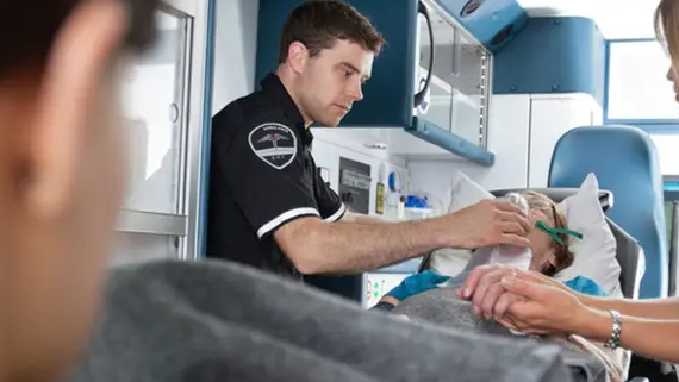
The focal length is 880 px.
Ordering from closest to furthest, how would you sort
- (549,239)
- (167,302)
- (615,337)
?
(167,302)
(615,337)
(549,239)

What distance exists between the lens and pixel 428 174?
5.27 metres

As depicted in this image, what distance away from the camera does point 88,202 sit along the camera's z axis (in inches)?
12.9

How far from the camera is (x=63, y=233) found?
32cm

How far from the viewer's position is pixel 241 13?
346 centimetres

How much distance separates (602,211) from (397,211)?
6.79ft

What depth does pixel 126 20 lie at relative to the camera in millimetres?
319

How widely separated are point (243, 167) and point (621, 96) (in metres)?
4.27

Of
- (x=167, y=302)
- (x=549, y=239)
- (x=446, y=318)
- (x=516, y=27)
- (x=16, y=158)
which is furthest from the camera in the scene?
(x=516, y=27)

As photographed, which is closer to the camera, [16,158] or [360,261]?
[16,158]

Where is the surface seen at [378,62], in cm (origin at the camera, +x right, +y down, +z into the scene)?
(16, -53, 364)

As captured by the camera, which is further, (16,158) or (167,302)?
(167,302)

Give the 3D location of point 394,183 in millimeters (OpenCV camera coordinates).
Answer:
(307, -38, 4860)

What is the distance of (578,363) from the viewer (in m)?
1.49

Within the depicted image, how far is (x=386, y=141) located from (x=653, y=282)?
5.61 feet

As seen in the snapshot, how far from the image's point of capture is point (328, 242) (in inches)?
84.8

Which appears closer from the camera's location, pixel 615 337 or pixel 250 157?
pixel 615 337

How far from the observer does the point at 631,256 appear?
2.70 metres

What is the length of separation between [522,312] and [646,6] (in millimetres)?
4206

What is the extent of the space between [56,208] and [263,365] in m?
0.24

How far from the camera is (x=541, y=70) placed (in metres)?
5.43

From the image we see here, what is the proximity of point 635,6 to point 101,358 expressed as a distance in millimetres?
5143

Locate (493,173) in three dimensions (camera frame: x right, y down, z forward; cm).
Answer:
(97, -11, 552)
